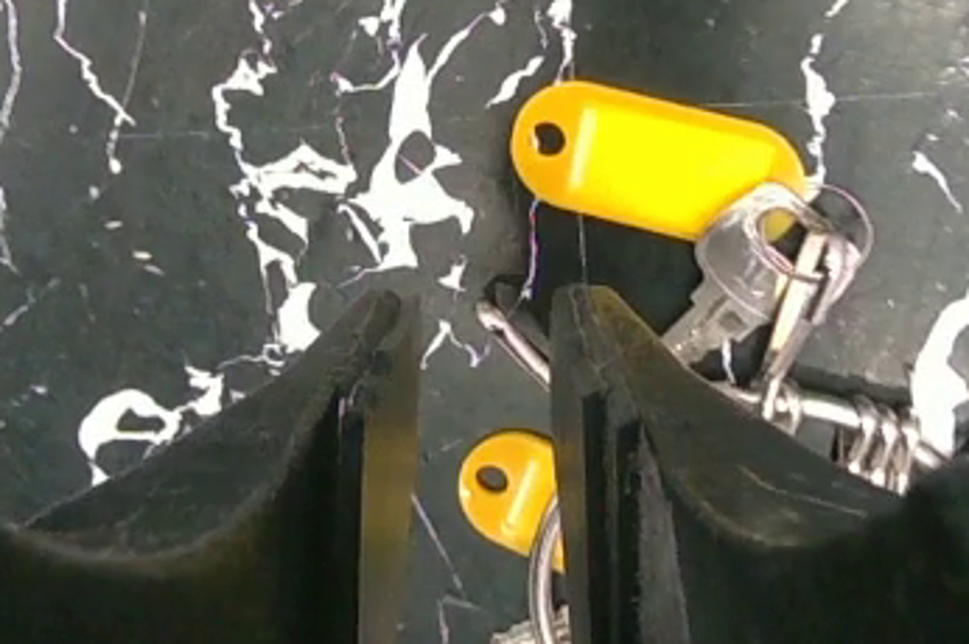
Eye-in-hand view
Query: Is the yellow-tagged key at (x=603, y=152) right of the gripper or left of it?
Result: right
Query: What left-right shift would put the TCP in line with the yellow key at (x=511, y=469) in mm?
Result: 9 to the right
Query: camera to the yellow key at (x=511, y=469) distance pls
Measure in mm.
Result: 201
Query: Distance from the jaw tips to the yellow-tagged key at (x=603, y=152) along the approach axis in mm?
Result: 35
